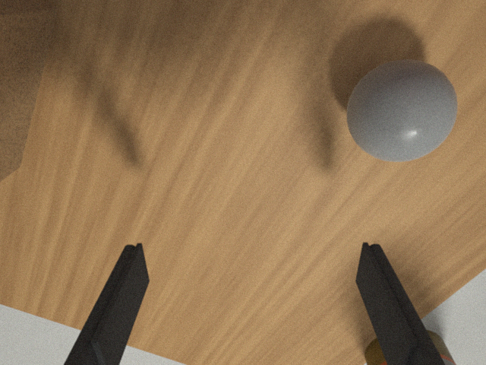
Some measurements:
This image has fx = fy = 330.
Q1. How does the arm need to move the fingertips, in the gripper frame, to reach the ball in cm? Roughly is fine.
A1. 4 centimetres right, 5 centimetres up, 1 centimetre forward

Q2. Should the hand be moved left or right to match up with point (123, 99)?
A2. left

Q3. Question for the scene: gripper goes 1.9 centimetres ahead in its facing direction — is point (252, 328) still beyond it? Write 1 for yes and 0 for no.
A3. 1

